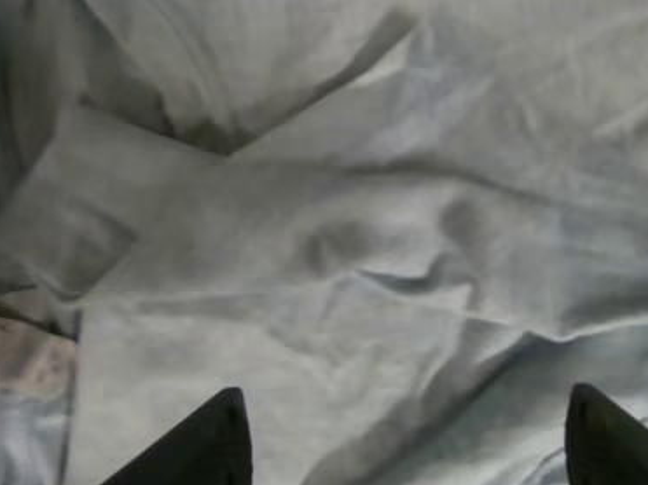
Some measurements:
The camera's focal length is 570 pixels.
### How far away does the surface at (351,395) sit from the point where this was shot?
15.8 cm

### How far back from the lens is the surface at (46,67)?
16.3 cm

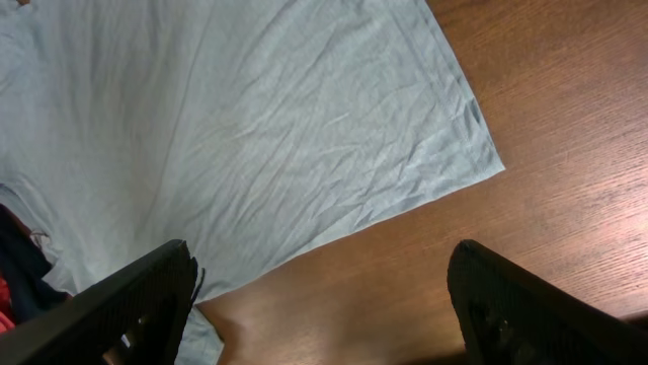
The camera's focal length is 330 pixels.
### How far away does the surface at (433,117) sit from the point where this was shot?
30.9 cm

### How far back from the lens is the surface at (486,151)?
30.0 cm

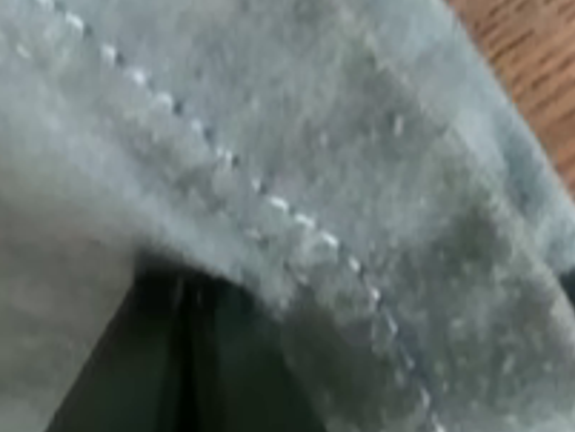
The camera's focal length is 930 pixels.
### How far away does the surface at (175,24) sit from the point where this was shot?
7.7 cm

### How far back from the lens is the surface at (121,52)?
7.7 cm

